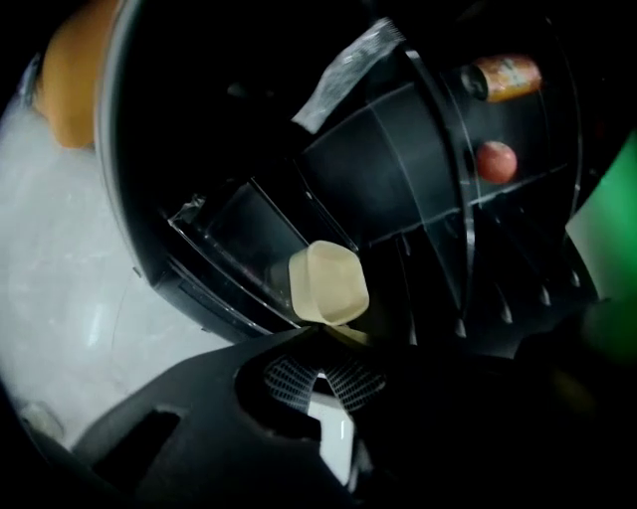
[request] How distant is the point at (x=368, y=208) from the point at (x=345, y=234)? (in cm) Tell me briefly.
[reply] About 9.3 centimeters.
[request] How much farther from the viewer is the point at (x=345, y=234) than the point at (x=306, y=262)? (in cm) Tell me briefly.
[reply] 20.5 centimeters more distance.
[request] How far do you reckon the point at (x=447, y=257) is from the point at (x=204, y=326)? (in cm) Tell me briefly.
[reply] The distance is about 51.1 centimeters.
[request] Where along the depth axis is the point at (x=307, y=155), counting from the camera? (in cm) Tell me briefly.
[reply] It's about 27.6 centimeters away.
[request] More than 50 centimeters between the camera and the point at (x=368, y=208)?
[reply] no
